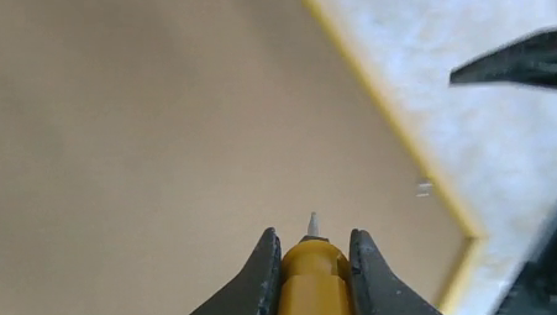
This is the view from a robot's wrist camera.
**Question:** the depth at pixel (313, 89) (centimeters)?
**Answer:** 40.1 centimeters or so.

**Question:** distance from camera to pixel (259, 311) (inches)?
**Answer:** Its depth is about 3.6 inches.

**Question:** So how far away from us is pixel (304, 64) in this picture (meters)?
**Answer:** The depth is 0.399 meters.

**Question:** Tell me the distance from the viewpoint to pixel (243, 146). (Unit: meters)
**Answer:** Its depth is about 0.360 meters.

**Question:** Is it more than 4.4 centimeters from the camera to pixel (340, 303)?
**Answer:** yes

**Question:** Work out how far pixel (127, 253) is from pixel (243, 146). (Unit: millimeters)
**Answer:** Straight line: 102 millimeters.

